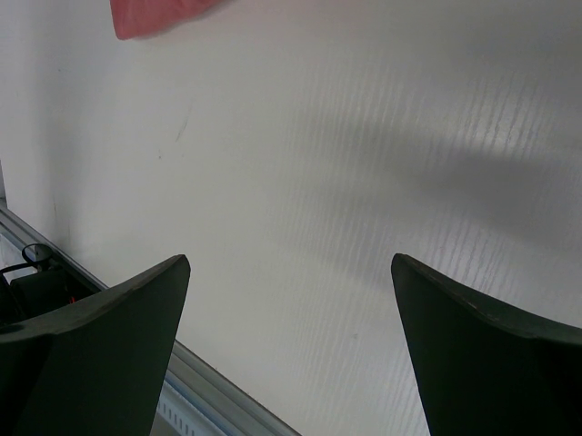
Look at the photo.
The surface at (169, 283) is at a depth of 0.128 meters.
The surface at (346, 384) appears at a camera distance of 0.267 meters.
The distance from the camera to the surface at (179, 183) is 0.334 meters.
